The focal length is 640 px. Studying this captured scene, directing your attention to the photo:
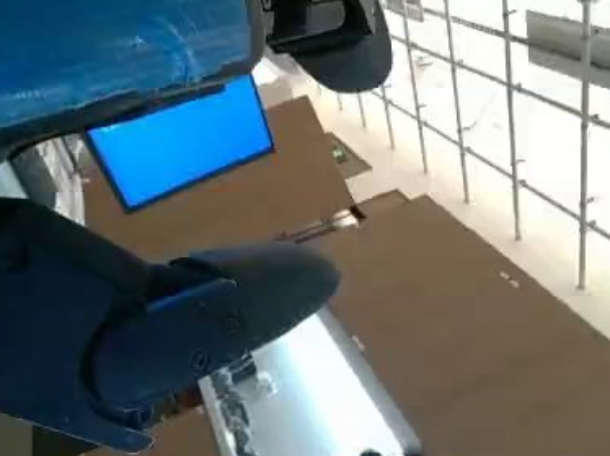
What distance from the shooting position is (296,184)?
3925 millimetres

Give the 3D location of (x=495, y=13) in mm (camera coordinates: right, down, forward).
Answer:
(1016, -1150, 3530)

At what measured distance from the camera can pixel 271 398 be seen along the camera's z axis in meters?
3.173

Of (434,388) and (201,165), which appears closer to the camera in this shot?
(201,165)

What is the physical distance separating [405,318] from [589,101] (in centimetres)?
135.6

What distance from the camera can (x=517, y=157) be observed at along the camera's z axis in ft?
12.455

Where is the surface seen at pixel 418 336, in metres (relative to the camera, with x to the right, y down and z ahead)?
(0.537, 0.520, 3.081)

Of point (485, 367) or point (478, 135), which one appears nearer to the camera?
point (485, 367)

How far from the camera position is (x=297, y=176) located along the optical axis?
3.945 m

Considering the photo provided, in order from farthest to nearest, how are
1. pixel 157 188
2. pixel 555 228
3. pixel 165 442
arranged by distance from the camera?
1. pixel 555 228
2. pixel 165 442
3. pixel 157 188

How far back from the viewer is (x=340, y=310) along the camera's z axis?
3381mm

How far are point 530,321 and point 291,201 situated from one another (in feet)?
5.102

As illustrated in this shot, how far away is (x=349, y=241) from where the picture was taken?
3897 millimetres

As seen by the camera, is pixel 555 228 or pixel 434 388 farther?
pixel 555 228

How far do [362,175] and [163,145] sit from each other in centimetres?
354.7

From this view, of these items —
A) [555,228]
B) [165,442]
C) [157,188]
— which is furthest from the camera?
[555,228]

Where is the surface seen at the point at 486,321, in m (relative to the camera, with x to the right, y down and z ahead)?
(0.852, 0.444, 3.053)

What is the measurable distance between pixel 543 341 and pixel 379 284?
36.54 inches

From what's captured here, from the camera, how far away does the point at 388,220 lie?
398.2cm

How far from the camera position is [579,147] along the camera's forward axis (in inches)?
131.21

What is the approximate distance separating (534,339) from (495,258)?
0.647 meters

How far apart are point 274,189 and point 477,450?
194.1 centimetres

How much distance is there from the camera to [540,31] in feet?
10.695
